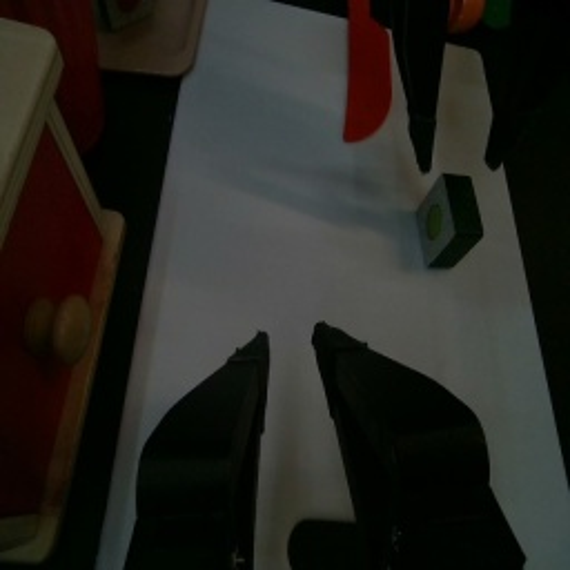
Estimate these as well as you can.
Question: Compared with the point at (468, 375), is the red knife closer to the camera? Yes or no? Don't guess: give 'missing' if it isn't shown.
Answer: No

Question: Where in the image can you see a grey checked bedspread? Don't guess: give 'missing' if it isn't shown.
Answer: missing

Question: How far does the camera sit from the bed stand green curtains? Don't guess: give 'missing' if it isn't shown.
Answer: missing

